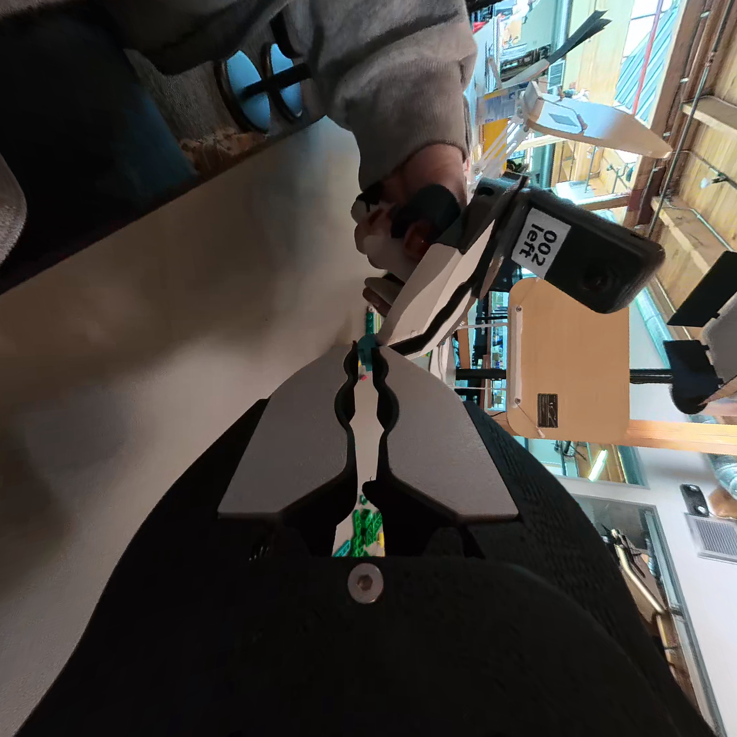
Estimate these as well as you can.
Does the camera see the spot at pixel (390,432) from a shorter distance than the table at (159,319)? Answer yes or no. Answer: Yes.
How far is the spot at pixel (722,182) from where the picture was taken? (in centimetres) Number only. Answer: 390.4
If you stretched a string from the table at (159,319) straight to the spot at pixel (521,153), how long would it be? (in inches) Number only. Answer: 252.1
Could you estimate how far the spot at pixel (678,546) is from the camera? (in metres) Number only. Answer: 3.014
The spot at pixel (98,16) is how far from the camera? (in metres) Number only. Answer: 0.210
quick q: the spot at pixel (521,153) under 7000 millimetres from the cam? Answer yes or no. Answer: Yes.
